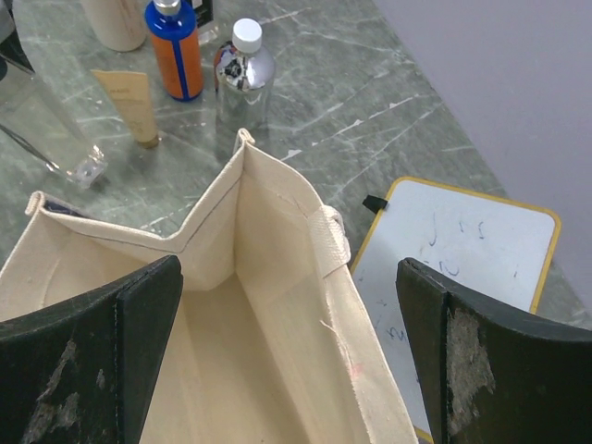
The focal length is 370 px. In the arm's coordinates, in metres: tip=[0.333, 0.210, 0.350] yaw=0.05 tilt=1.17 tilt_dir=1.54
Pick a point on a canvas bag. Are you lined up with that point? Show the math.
Canvas bag: at (274, 360)
Where the gripper would land if it went straight down: (252, 301)
Gap right in the picture ≈ 0.030 m
Gap up in the picture ≈ -0.069 m
Picture right, in the arm's axes = (cos(yaw), sin(yaw)) = (cos(0.05), sin(0.05)) = (0.999, 0.050)
Picture up, in the arm's axes = (-sin(yaw), cos(yaw)) = (-0.050, 0.999)
Move = gap right * picture right + gap up * picture up = 0.030 * (0.999, 0.050) + (-0.069) * (-0.050, 0.999) = (0.033, -0.067) m
New position = tip + move = (0.333, 0.210) + (0.033, -0.067) = (0.366, 0.143) m
Length of the move = sqrt(0.033^2 + (-0.067)^2) = 0.075 m
Lined up (within 0.02 m)? 0.075 >= 0.02, so no
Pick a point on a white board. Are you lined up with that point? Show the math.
White board: at (492, 244)
Where the gripper would land if it went straight down: (252, 301)
Gap right in the picture ≈ 0.282 m
Gap up in the picture ≈ 0.067 m
Picture right, in the arm's axes = (cos(yaw), sin(yaw)) = (cos(0.05), sin(0.05)) = (0.999, 0.050)
Picture up, in the arm's axes = (-sin(yaw), cos(yaw)) = (-0.050, 0.999)
Move = gap right * picture right + gap up * picture up = 0.282 * (0.999, 0.050) + 0.067 * (-0.050, 0.999) = (0.278, 0.081) m
New position = tip + move = (0.333, 0.210) + (0.278, 0.081) = (0.611, 0.291) m
Length of the move = sqrt(0.278^2 + 0.081^2) = 0.290 m
Lined up (within 0.02 m)? 0.290 >= 0.02, so no
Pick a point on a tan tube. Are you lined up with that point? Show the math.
Tan tube: at (126, 88)
Where the gripper would land if it went straight down: (252, 301)
Gap right in the picture ≈ -0.149 m
Gap up in the picture ≈ 0.217 m
Picture right, in the arm's axes = (cos(yaw), sin(yaw)) = (cos(0.05), sin(0.05)) = (0.999, 0.050)
Picture up, in the arm's axes = (-sin(yaw), cos(yaw)) = (-0.050, 0.999)
Move = gap right * picture right + gap up * picture up = -0.149 * (0.999, 0.050) + 0.217 * (-0.050, 0.999) = (-0.160, 0.209) m
New position = tip + move = (0.333, 0.210) + (-0.160, 0.209) = (0.173, 0.419) m
Length of the move = sqrt((-0.160)^2 + 0.209^2) = 0.263 m
Lined up (within 0.02 m)? 0.263 >= 0.02, so no
